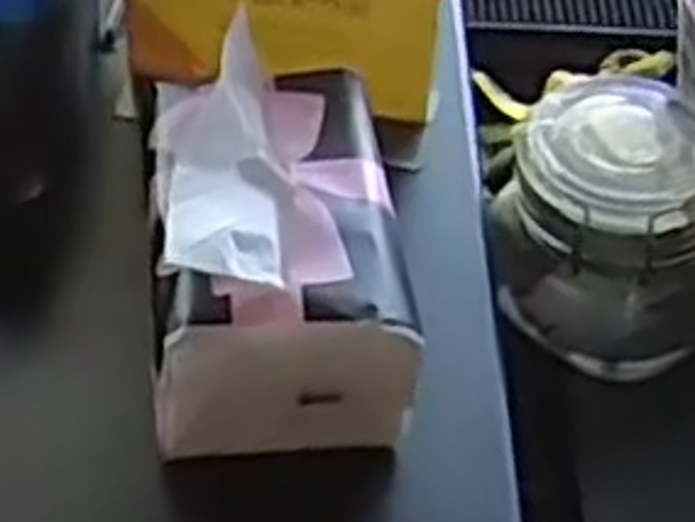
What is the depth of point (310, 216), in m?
0.526
